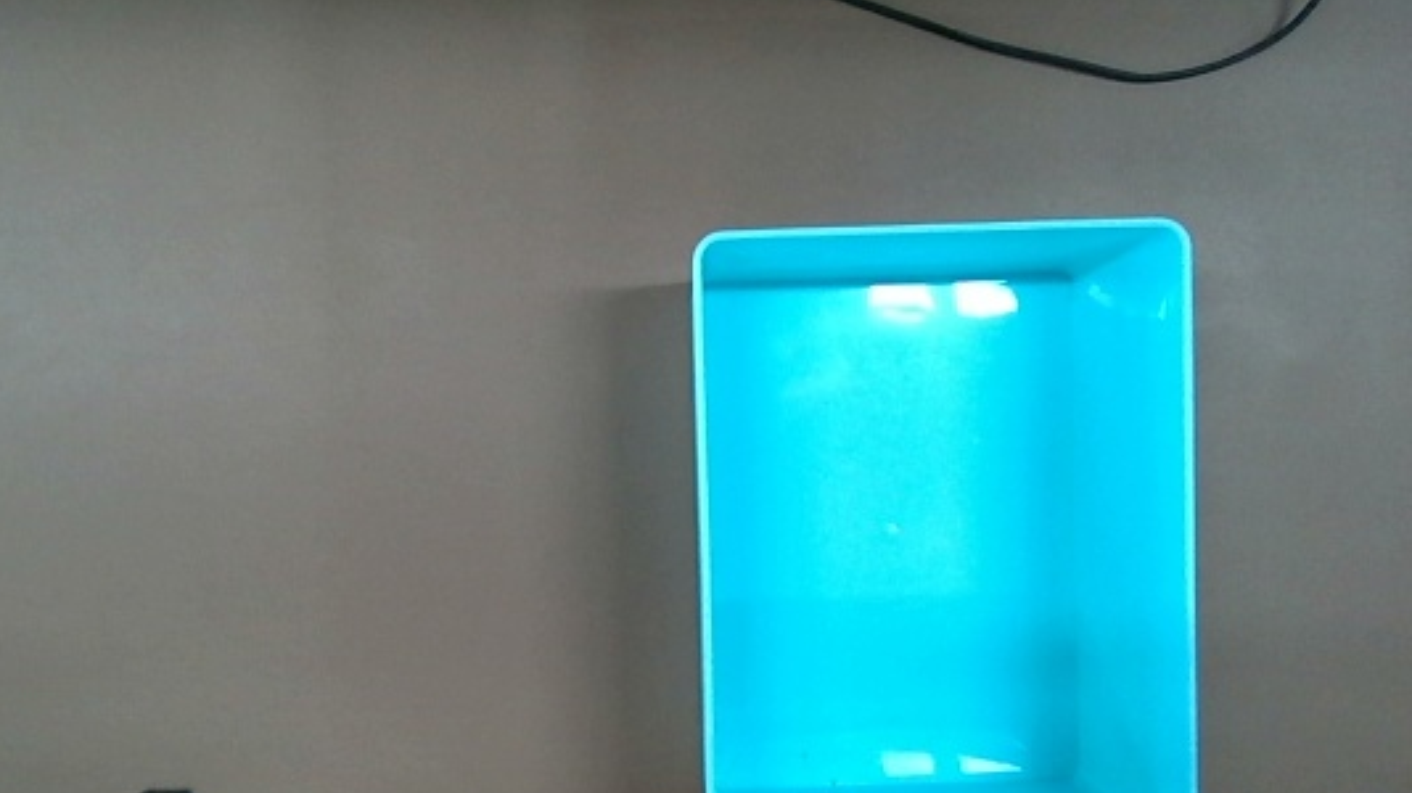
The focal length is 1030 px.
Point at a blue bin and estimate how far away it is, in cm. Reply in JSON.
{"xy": [945, 416], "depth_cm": 59.3}
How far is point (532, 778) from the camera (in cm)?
60.2
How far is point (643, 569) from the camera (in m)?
0.598
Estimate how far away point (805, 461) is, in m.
0.595
